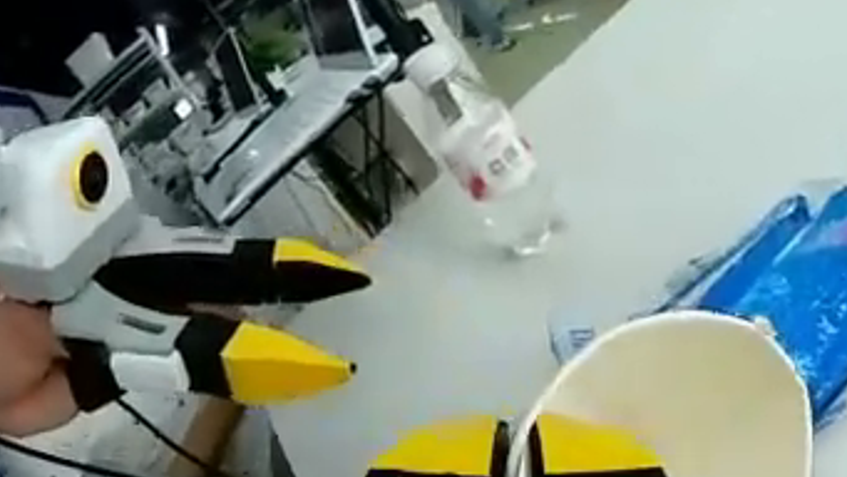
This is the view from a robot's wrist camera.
Dragging a cursor across the photo from the left edge to the right edge, which would it pass first, the bottle at (485,152) or the paper cup?
[A] the bottle
[B] the paper cup
[A]
If you nudge a selection box from the paper cup to the bottle at (485,152) on this image using arrow keys, do you press right or left?
[A] right
[B] left
[B]
A curtain is raised over the photo from its bottom edge. Which of the bottle at (485,152) or the paper cup gets covered first?
[A] the paper cup
[B] the bottle
[A]
Is the claim 'the bottle at (485,152) is nearer the camera than the paper cup' false?
[A] yes
[B] no
[A]
Ranked by vertical place in the image, with rank 1 nearest the top edge, which of the bottle at (485,152) or the paper cup has the lower-numbered rank?
[A] the bottle
[B] the paper cup
[A]
